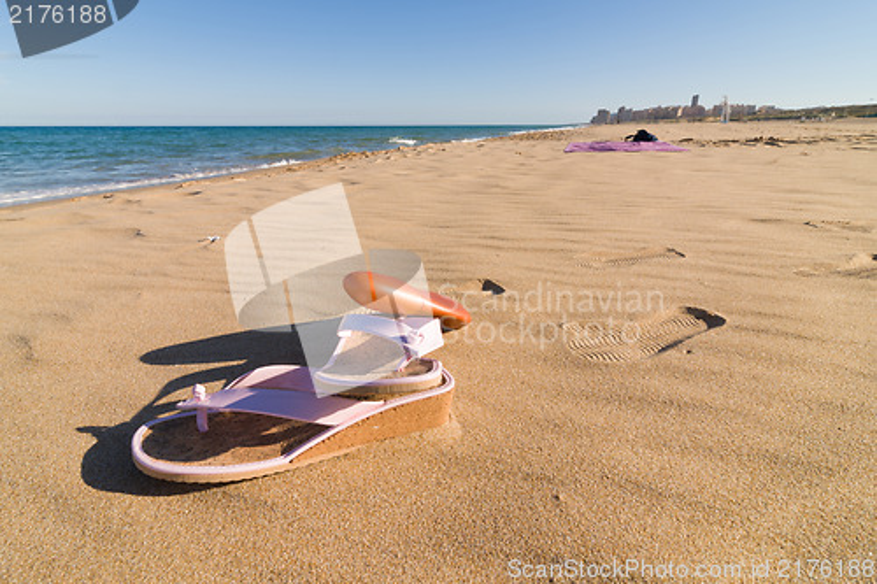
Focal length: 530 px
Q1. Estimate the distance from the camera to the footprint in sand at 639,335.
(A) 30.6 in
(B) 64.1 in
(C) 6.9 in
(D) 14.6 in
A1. A

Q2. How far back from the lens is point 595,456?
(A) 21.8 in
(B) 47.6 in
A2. A

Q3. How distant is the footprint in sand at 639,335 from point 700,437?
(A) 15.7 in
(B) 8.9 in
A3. B

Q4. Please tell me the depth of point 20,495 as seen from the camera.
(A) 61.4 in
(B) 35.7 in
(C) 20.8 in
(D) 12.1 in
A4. C

